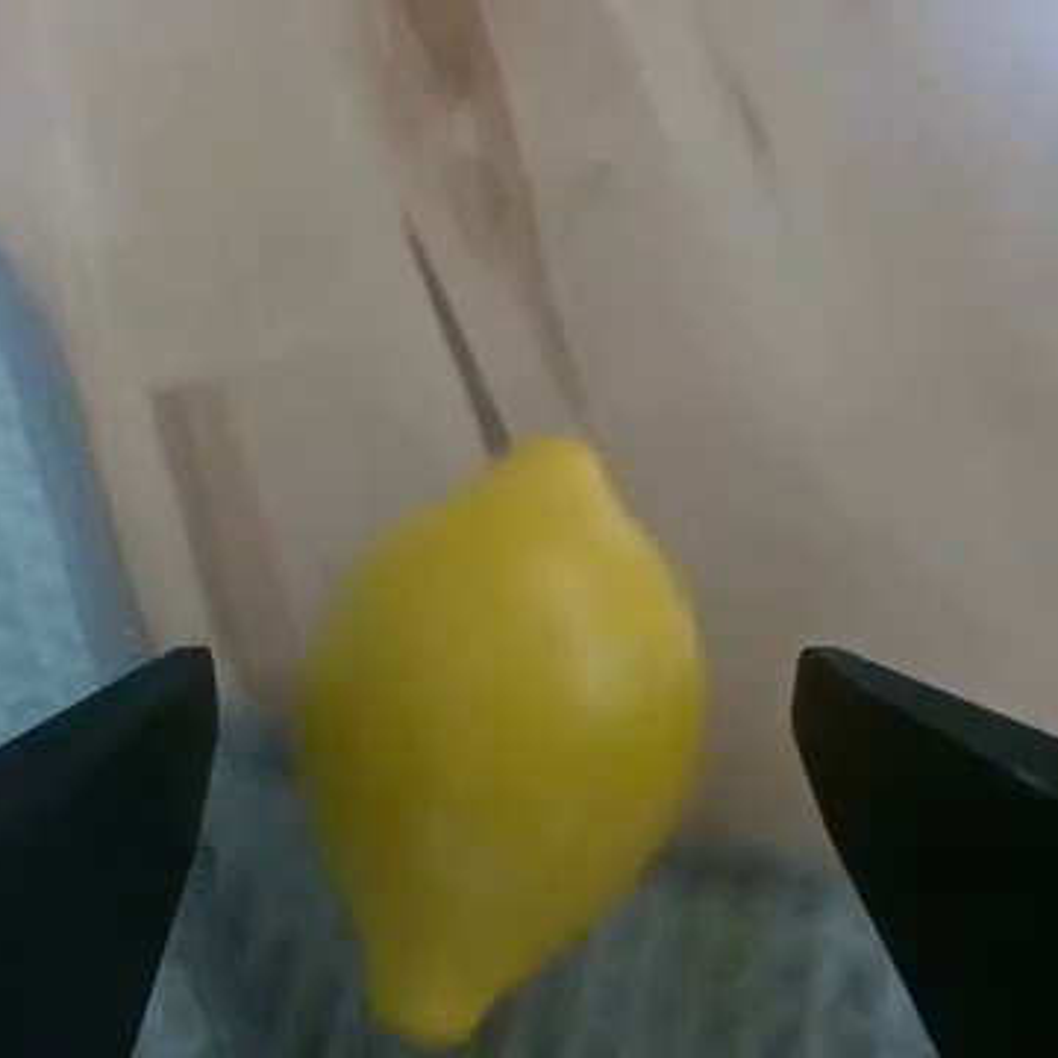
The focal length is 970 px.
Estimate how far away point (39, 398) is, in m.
0.135
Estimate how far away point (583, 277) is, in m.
0.141
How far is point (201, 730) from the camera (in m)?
0.101
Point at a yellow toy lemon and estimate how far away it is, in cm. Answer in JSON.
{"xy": [501, 674], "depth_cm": 9.2}
